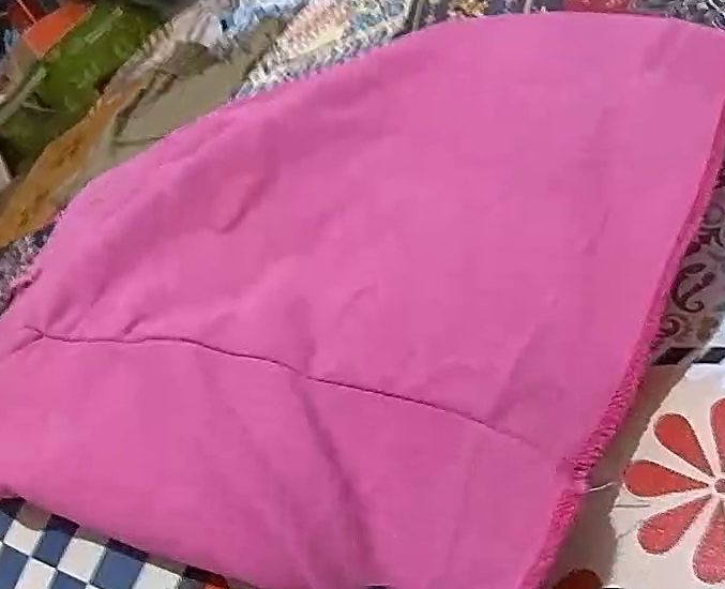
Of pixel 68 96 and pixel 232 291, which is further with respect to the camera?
pixel 68 96

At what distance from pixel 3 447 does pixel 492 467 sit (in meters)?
0.15

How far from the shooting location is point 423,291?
0.546ft

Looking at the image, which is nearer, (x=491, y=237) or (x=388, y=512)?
(x=388, y=512)

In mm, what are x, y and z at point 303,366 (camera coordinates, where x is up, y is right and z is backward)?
(-17, -14, -156)

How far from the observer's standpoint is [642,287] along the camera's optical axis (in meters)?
0.15

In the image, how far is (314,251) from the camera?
19.7 cm

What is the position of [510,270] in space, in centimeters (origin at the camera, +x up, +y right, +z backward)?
(0.7, 3.7, -16.5)

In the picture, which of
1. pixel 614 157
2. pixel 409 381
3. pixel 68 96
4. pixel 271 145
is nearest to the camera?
pixel 409 381

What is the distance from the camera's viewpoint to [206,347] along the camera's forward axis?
17.0 cm

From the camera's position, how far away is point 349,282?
180 mm

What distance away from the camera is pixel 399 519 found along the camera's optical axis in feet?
0.39

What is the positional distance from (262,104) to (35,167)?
1083 millimetres

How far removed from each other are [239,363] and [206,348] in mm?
14

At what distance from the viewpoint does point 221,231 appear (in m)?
0.22

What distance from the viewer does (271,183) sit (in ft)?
0.75

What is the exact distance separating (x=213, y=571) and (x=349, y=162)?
0.14 m

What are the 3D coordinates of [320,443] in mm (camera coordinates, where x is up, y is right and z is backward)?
(-31, -9, -137)

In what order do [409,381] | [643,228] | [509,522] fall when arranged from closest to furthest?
[509,522]
[409,381]
[643,228]

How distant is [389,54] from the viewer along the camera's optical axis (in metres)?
0.25

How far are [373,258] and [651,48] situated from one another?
0.14 m

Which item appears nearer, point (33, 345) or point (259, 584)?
point (259, 584)

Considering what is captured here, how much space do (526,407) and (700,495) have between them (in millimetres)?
41
